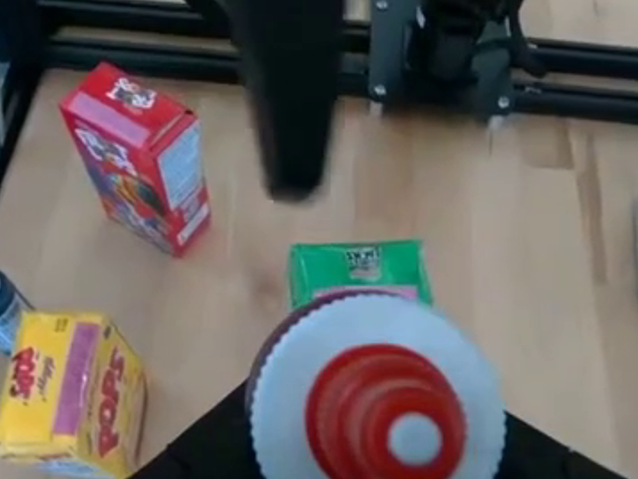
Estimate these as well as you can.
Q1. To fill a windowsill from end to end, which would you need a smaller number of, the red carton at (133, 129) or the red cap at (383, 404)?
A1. the red carton

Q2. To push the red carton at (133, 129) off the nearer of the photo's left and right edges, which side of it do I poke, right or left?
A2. right

